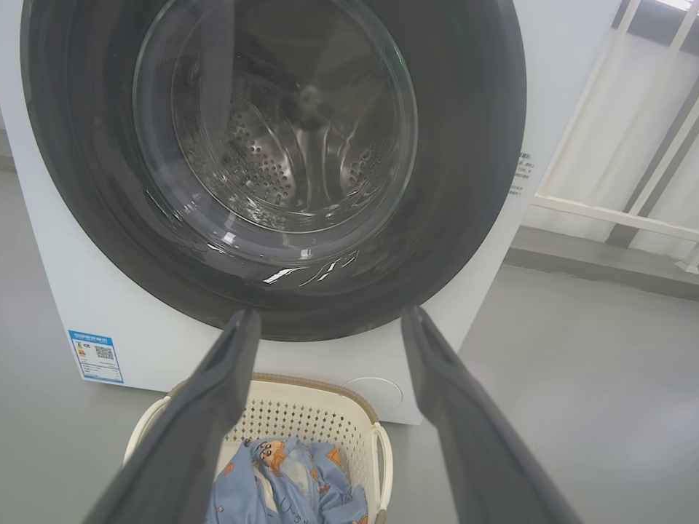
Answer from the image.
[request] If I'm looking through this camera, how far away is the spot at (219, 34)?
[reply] 13.4 inches
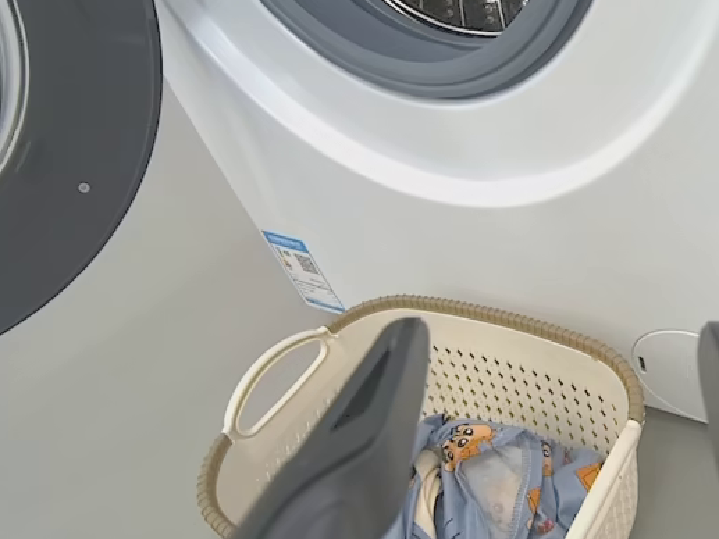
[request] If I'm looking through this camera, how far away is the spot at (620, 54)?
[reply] 13.7 inches
